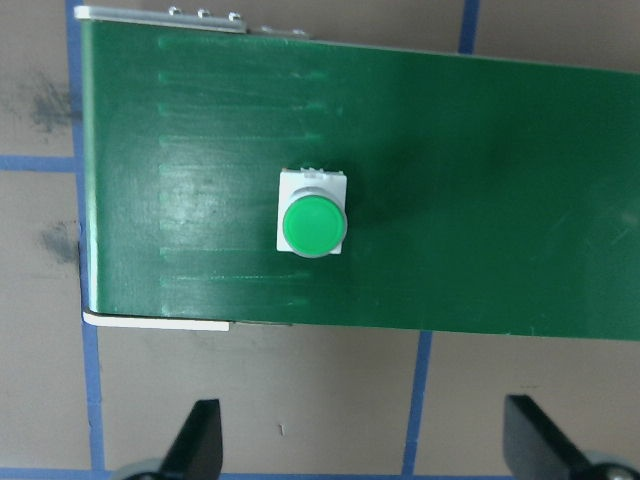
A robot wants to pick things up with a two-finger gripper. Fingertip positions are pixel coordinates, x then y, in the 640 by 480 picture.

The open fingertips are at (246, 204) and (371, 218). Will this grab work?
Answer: Yes

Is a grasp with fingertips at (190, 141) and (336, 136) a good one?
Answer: No

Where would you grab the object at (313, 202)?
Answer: [[256, 208], [362, 216]]

